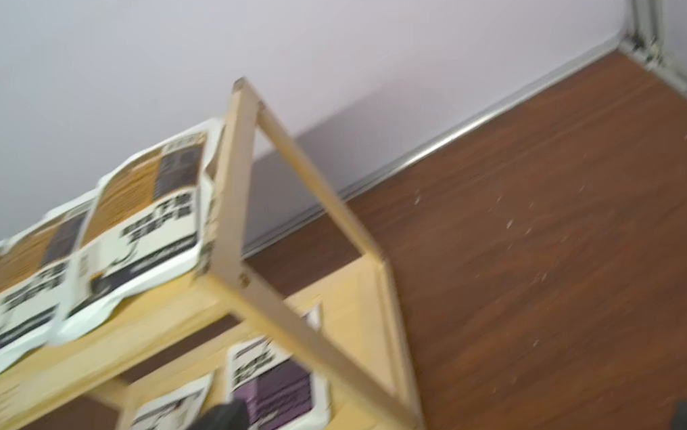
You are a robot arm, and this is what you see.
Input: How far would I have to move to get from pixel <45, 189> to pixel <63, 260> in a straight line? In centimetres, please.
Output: 32.5
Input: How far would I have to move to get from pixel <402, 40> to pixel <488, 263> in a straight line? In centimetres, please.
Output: 23.7
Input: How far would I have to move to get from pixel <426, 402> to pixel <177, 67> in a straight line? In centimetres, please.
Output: 38.1
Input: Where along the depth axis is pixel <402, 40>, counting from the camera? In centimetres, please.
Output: 47.4
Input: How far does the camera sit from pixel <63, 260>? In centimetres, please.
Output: 30.0
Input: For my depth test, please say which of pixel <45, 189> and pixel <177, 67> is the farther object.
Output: pixel <45, 189>
